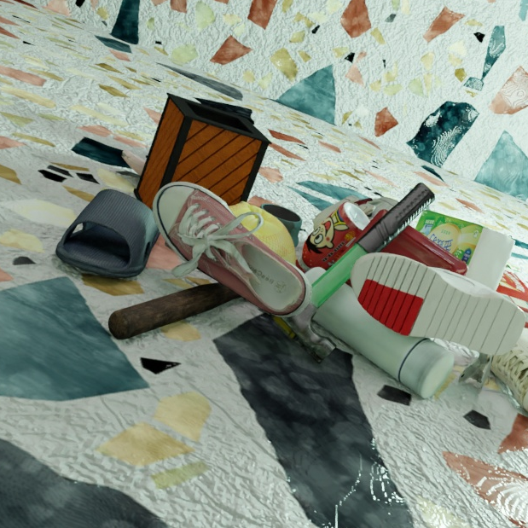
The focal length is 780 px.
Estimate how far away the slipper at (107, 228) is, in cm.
100.8
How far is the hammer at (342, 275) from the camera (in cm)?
102.2
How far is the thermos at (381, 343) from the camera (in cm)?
101.2
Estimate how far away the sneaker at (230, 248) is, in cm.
91.5
